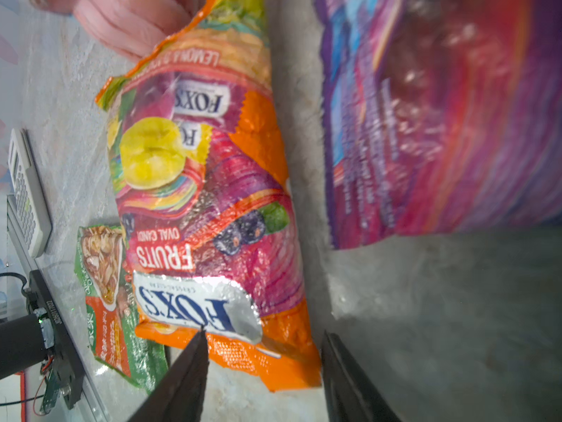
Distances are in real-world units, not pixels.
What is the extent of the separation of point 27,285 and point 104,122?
0.385 meters

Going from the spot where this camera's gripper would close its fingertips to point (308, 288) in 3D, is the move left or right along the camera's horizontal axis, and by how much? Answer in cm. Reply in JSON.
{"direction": "right", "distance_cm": 2.0}

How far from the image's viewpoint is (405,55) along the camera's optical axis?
5.8 centimetres

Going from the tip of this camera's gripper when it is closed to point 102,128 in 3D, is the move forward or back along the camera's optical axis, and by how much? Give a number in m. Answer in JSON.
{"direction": "forward", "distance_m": 0.104}

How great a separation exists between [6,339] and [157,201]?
0.362 metres

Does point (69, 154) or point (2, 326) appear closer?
point (69, 154)

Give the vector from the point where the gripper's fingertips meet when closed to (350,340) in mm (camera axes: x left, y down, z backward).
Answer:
(-35, -1, -4)

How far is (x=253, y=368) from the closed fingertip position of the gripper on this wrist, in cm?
1.1

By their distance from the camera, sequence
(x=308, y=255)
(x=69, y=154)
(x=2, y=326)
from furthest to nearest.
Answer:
(x=2, y=326)
(x=69, y=154)
(x=308, y=255)

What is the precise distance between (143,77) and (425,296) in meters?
0.133

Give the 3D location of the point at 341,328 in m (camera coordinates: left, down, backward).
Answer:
(-0.025, 0.046, -0.099)

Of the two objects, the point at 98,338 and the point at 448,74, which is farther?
the point at 98,338

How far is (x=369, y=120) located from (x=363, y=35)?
2.0 centimetres

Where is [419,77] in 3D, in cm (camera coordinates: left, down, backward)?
(-3.2, -2.9, -5.8)

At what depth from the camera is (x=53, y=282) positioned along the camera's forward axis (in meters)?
0.309

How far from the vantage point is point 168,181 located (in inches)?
3.59

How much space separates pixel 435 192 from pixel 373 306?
4.8 cm

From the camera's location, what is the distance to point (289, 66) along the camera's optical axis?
0.336ft

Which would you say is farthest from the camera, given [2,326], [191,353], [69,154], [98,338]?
[2,326]

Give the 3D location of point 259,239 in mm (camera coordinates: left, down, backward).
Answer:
(8, 10, -84)

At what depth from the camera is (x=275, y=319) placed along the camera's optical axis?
0.086 metres

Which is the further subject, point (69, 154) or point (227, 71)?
point (69, 154)

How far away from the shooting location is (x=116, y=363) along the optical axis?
18.2 cm

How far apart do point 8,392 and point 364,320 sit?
783 millimetres

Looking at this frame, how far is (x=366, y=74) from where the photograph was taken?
0.064 metres

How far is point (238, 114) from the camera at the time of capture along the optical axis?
0.085 m

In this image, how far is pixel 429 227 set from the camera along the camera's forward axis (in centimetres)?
6.8
